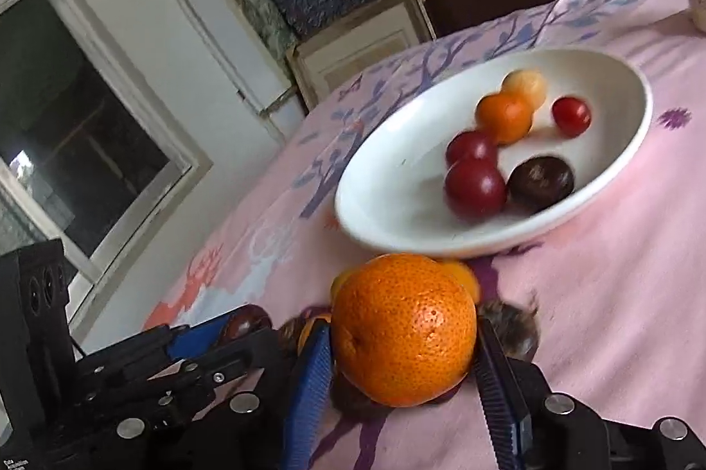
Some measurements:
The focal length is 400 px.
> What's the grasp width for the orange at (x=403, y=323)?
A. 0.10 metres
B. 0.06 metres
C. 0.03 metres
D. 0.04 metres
D. 0.04 metres
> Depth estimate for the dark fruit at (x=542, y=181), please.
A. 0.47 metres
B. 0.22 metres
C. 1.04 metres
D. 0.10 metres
B. 0.22 metres
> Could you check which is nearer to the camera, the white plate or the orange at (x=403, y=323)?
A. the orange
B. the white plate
A. the orange
